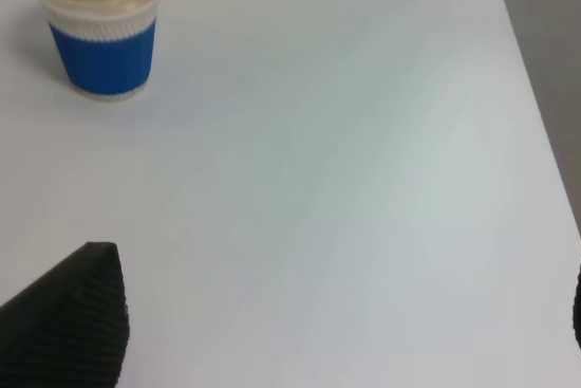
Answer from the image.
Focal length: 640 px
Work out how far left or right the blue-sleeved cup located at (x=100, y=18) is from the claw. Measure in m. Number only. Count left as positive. +0.115
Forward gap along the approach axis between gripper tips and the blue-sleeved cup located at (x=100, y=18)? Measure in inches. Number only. 8.9
